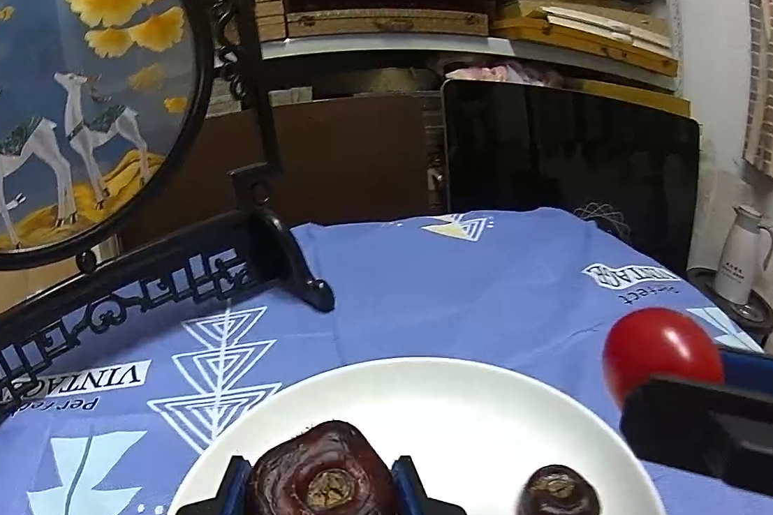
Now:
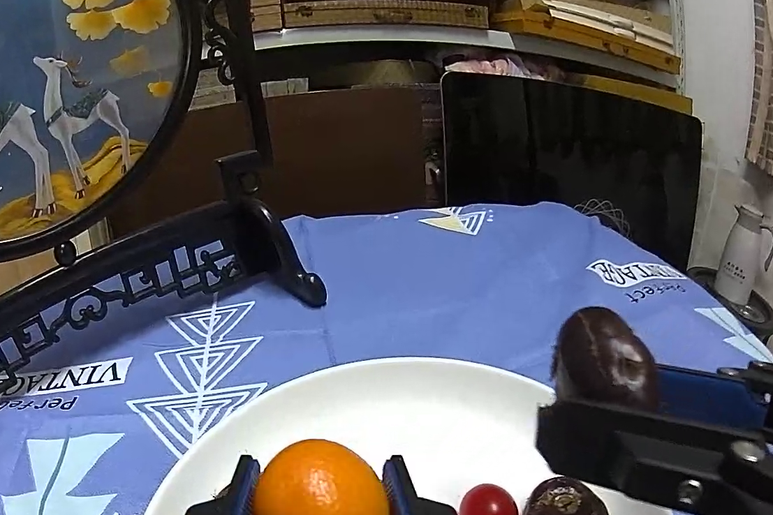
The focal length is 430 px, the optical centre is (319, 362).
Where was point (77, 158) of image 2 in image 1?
[98, 170]
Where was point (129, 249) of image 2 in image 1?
[147, 257]
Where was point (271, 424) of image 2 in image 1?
[284, 422]
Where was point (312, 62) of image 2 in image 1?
[315, 71]
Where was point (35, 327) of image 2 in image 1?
[57, 332]
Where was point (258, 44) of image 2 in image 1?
[264, 54]
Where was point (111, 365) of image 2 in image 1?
[130, 367]
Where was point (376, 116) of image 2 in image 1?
[378, 124]
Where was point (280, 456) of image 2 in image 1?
moved
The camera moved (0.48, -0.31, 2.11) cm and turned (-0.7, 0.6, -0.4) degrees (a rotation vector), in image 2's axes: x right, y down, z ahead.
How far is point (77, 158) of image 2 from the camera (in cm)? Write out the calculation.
In image 1: (98, 170)
Lens distortion: too large to triangulate
Estimated depth: about 26.2 cm
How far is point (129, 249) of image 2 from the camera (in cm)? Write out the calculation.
In image 1: (147, 257)
Lens distortion: too large to triangulate
Estimated depth: about 32.6 cm
